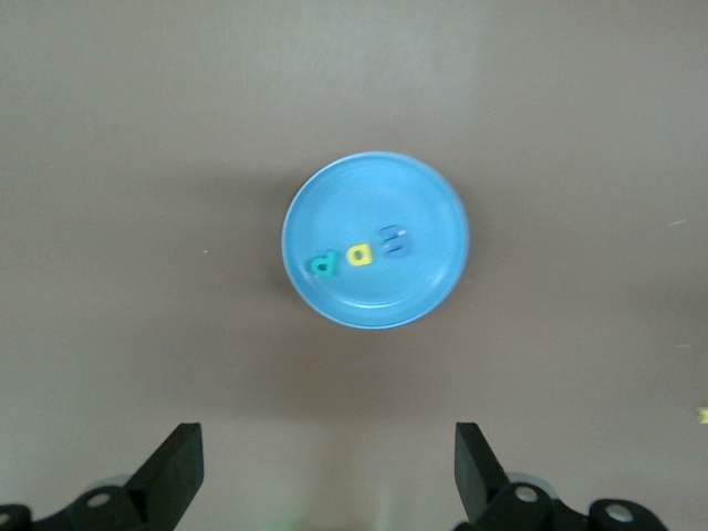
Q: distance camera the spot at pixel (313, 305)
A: 48.2 cm.
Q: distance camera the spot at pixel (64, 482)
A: 59.0 cm.
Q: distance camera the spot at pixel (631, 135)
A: 45.2 cm.
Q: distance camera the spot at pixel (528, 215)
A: 47.9 cm.
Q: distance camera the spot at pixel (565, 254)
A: 49.6 cm.
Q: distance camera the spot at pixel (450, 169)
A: 46.0 cm.
